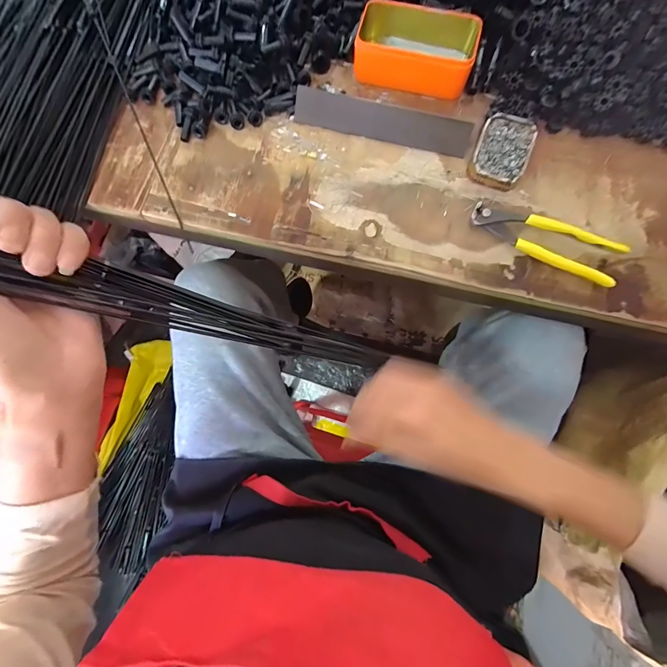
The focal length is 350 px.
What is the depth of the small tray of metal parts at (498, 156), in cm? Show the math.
Edges: (515, 115), (489, 186)
Physical span across the view ≈ 9.1 cm
Span in the image = sqrt((515 - 489)^2 + (186 - 115)^2) = 76 px
Depth = focal length * physical span / span in the image = 350 * 9.1 / 76 = 41.9 cm
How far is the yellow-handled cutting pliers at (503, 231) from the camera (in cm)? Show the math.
Edges: (470, 222), (614, 278)
Physical span across the view ≈ 17.4 cm
Span in the image = sqrt((614 - 470)^2 + (278 - 222)^2) = 155 px
Depth = focal length * physical span / span in the image = 350 * 17.4 / 155 = 39.3 cm
